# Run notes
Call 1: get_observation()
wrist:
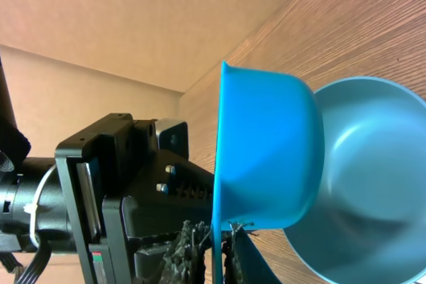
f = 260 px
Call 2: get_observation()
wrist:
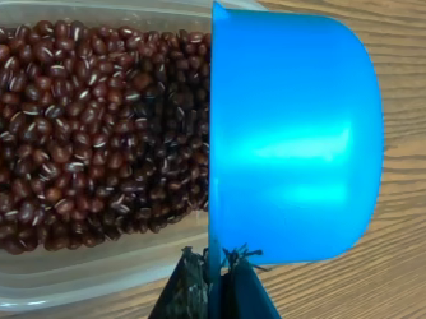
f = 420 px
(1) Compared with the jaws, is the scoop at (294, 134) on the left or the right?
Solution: Right
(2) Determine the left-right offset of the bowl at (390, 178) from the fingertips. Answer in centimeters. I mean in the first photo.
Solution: 16.1 centimeters right
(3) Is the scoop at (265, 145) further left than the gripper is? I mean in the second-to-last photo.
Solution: Nope
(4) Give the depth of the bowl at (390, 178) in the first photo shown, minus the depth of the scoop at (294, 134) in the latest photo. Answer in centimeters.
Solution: 14.6 centimeters
